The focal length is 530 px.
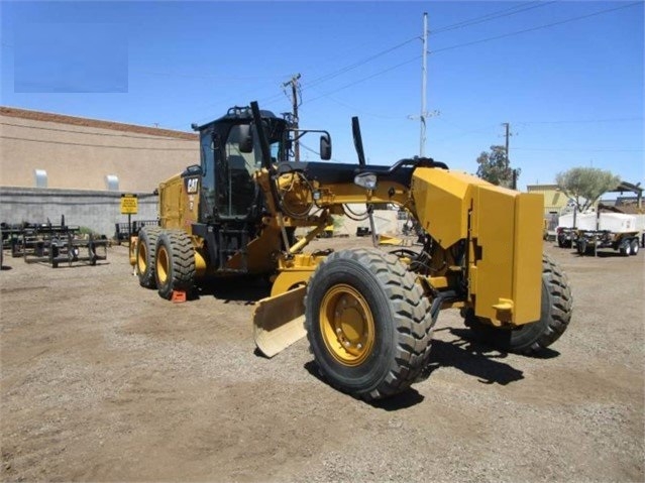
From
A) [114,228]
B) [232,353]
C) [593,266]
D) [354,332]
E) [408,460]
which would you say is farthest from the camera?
[114,228]

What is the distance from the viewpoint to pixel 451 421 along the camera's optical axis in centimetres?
407

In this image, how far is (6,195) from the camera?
83.1ft

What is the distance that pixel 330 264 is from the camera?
480 cm

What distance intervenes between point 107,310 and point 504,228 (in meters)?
6.48

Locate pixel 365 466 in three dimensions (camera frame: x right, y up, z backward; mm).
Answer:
(280, -1450, -3402)

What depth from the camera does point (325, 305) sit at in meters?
4.88

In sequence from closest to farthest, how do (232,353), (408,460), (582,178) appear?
1. (408,460)
2. (232,353)
3. (582,178)

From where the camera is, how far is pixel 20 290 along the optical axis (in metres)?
10.4

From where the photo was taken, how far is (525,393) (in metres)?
4.70

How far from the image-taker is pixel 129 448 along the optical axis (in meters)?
3.65

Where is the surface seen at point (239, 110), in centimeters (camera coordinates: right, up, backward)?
(-134, 212, -854)

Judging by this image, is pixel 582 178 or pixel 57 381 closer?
pixel 57 381

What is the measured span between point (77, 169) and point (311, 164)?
29966 mm

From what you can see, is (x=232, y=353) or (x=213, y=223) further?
(x=213, y=223)

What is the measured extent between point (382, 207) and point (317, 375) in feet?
6.80

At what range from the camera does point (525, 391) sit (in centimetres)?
474

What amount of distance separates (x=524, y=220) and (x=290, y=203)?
3503 mm

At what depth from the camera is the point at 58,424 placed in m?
4.05

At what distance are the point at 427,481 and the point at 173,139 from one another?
120ft

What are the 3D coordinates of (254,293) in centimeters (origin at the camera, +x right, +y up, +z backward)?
(-124, -97, -972)

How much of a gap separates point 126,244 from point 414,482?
23.0m

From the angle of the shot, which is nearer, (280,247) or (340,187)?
(340,187)
